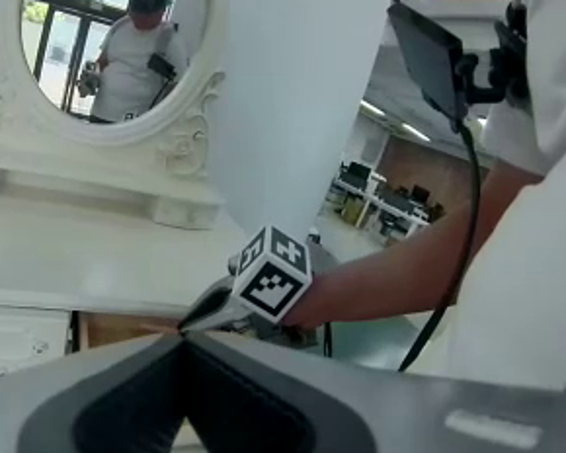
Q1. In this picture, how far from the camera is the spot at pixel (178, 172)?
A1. About 76.4 cm from the camera.

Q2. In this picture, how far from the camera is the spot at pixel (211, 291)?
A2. About 40.4 cm from the camera.

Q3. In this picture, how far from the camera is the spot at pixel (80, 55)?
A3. About 52.1 cm from the camera.

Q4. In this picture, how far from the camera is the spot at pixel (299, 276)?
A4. About 32.5 cm from the camera.

